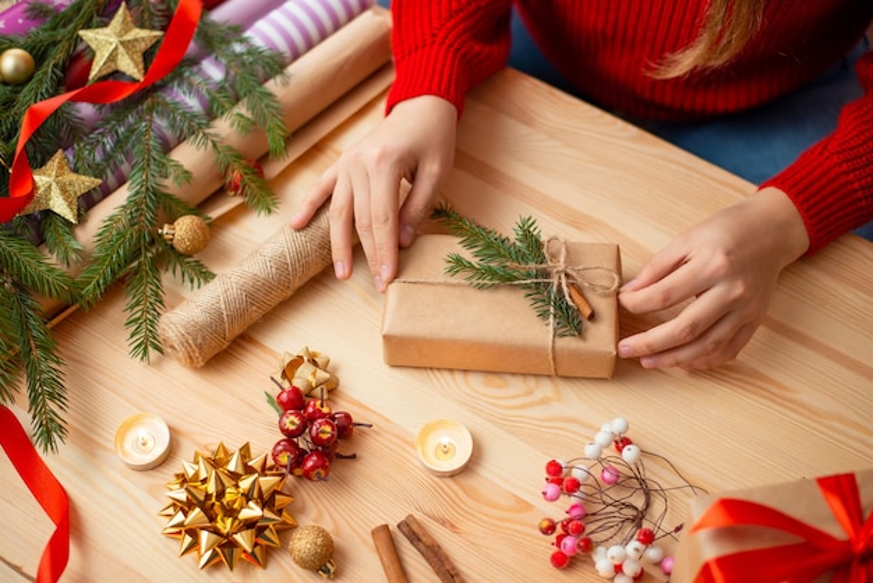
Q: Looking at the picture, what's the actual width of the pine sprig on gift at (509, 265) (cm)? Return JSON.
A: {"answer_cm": 6.6}
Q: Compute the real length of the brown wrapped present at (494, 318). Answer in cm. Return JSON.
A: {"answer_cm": 19.0}
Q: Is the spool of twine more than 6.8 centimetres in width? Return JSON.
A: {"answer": false}
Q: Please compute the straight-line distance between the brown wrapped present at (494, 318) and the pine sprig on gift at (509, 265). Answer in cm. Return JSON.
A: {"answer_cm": 4.7}
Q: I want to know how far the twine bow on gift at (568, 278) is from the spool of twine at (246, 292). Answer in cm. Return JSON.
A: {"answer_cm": 26.8}
